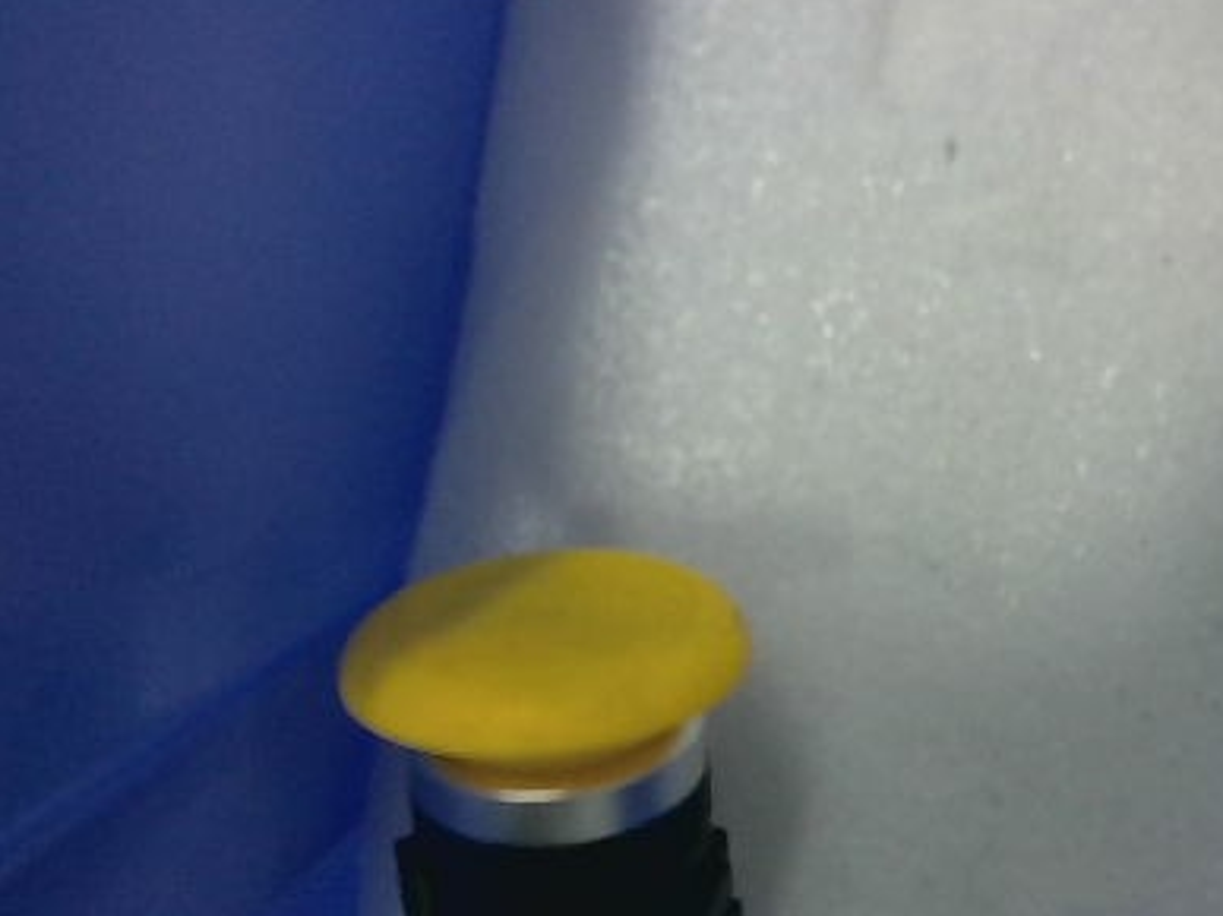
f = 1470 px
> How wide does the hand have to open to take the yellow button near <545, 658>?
The yellow button near <545, 658> has a width of 1.5 inches.
